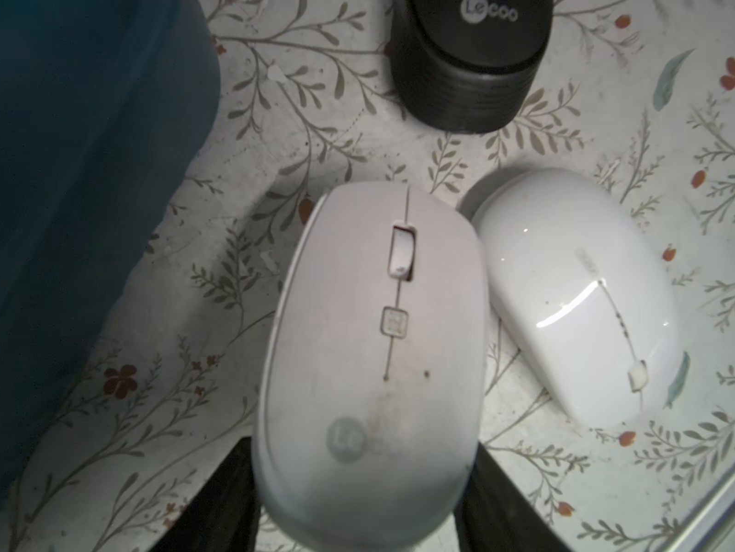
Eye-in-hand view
- When you look at this picture and think about how far things are from the camera, which would you say is nearer, the point at (18, 317) or the glossy white mouse near (580, 296)?
A) the point at (18, 317)
B) the glossy white mouse near (580, 296)
- A
- When you look at this picture and think about how far things are from the camera, which would you say is nearer, the point at (562, 80) or the point at (556, 208)?
A) the point at (562, 80)
B) the point at (556, 208)
- B
- When you look at this picture and think about how far things are from the camera, which would you say is nearer, the point at (493, 534) or the point at (518, 209)?
A) the point at (493, 534)
B) the point at (518, 209)
- A
- What is the depth value of the point at (459, 43)?
A) 1.8 cm
B) 10.7 cm
C) 3.3 cm
D) 5.9 cm
- B
- Please report the distance between the lens and the point at (70, 531).
A) 12.1 cm
B) 41.4 cm
C) 22.4 cm
D) 6.5 cm
- A
